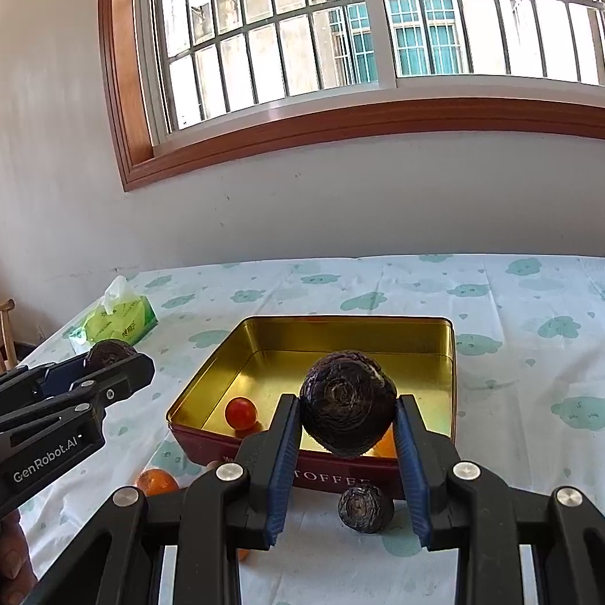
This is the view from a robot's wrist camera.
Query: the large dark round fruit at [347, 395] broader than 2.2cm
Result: Yes.
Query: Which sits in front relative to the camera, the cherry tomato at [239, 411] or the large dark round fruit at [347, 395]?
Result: The large dark round fruit.
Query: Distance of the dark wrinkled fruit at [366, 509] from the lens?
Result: 20.6cm.
